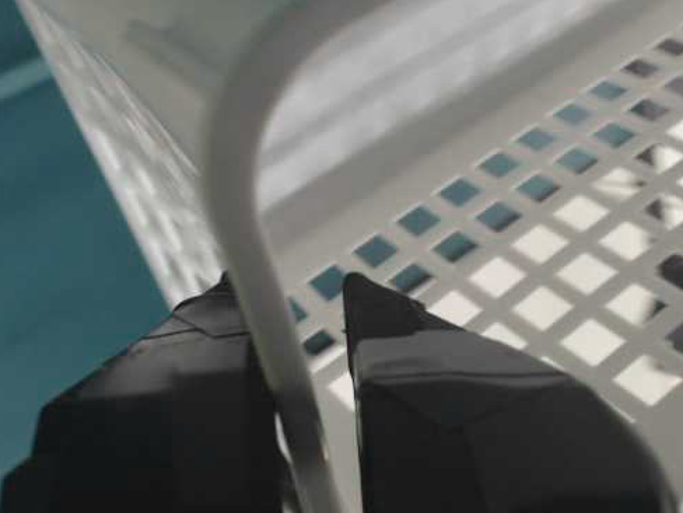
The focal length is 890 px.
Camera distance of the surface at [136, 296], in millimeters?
640mm

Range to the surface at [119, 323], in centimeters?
64cm

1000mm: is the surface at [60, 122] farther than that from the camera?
No

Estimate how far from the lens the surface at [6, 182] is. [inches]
22in

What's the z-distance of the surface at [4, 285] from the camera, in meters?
0.58m

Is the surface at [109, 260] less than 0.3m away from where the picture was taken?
No

